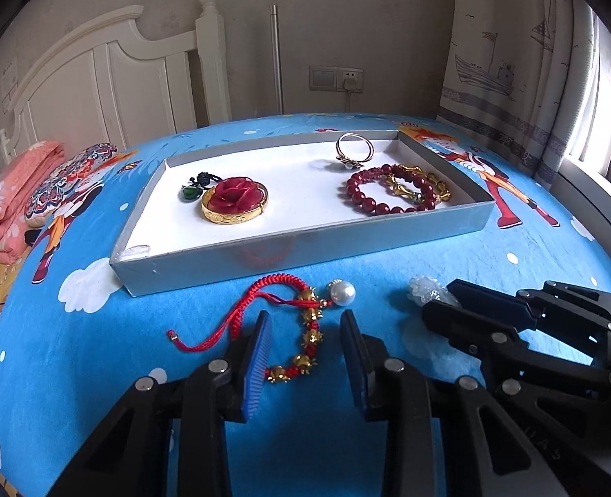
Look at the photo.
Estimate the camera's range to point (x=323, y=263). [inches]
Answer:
approx. 6 inches
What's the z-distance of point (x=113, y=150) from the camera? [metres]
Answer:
approx. 0.56 metres
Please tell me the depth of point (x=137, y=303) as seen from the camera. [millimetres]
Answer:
approx. 139 millimetres
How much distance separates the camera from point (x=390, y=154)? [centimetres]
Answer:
approx. 29 centimetres
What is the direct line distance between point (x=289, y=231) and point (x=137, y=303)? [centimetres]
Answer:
approx. 11 centimetres
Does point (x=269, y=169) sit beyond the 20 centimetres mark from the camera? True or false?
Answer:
true
